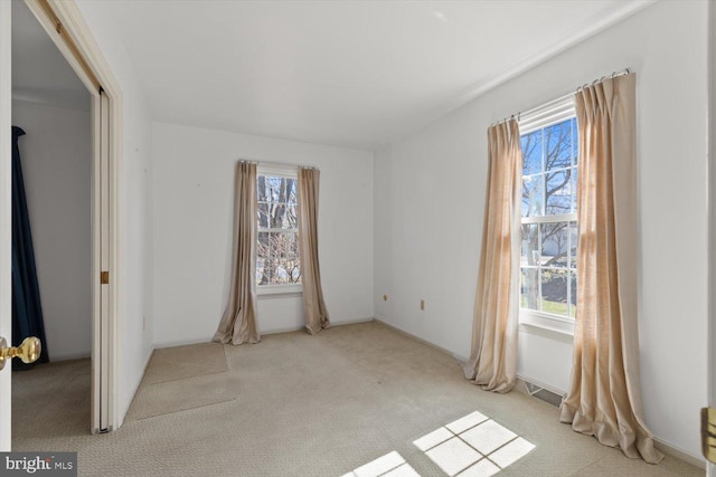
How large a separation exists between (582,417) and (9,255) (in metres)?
2.82

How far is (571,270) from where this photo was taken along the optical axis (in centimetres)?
243

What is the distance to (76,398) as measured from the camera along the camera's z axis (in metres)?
2.53

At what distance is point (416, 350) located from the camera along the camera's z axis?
3627mm

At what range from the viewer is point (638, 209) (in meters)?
1.97

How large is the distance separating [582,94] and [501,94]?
785 mm

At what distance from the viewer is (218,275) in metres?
4.07

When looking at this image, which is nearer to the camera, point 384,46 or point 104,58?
point 104,58

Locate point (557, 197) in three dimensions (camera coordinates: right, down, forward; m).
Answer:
(1.53, -0.32, 2.54)

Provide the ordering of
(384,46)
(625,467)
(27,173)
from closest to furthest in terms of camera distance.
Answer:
(625,467), (384,46), (27,173)

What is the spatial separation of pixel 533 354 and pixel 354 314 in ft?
8.84

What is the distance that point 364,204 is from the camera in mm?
4969

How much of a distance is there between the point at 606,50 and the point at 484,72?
2.70 feet

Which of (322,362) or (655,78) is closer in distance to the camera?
(655,78)

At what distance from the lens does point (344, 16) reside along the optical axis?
205 cm

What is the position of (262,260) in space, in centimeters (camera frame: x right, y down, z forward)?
(-127, 30, 438)

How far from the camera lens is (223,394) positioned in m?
2.62

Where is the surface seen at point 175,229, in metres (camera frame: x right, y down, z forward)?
(-2.12, -0.10, 3.84)

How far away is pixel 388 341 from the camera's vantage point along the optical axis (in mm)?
3967

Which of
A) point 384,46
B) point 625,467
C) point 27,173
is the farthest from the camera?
point 27,173

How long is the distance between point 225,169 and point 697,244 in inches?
168

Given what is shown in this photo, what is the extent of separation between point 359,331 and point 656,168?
345cm

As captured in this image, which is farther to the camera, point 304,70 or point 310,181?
point 310,181
